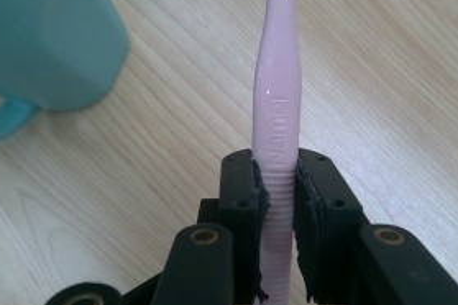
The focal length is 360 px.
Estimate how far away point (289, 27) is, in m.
0.091
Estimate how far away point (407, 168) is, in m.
0.184
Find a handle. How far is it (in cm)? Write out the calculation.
Pixel: (276, 200)
Edge pixels: (253, 158), (296, 159)
Size in the image = sqrt((296 - 253)^2 + (159 - 158)^2) = 43 px
Actual size: about 1.2 cm
Distance from the camera = focal length * actual size / size in the image = 360 * 1.2 / 43 = 10.0 cm
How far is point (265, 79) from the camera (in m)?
0.093
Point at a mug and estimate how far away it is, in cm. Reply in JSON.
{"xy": [10, 36], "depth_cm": 12.0}
